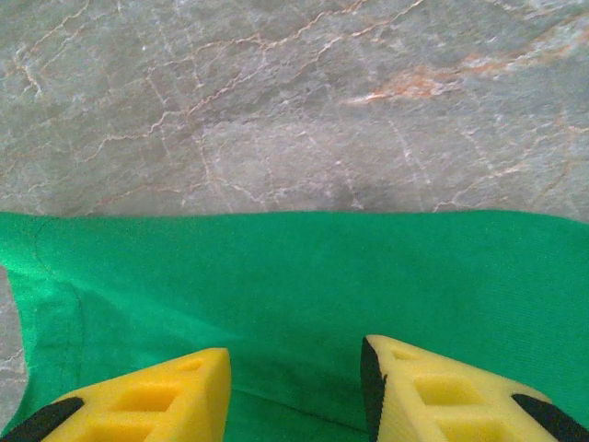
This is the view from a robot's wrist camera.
For this frame, decide whether the end effector is aligned with the green cloth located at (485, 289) to within 1 inch. Return a boolean. -> False
the depth at the green cloth? -> 4 inches
